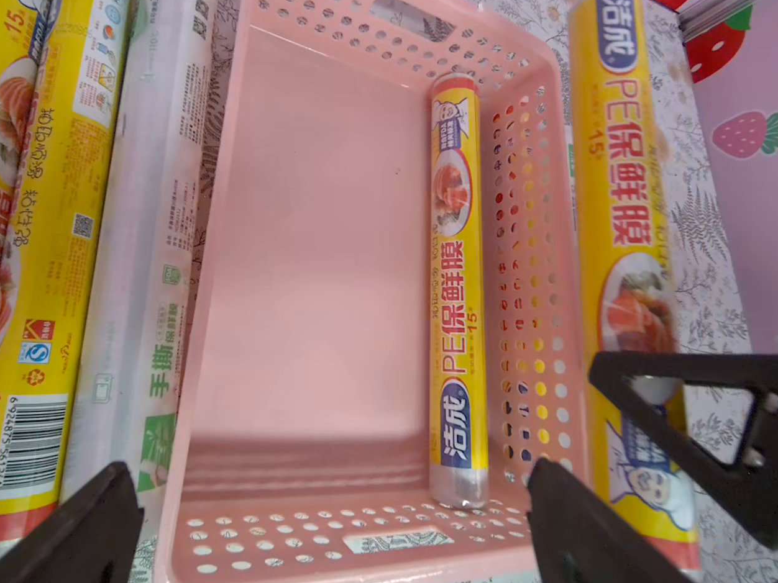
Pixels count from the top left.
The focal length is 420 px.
Input: In gripper coordinates, how is the pink basket located at <338, 564> offset from the fingertips? Report lengths in cm.
Output: 0.0 centimeters left, then 12.2 centimeters down, then 4.5 centimeters forward.
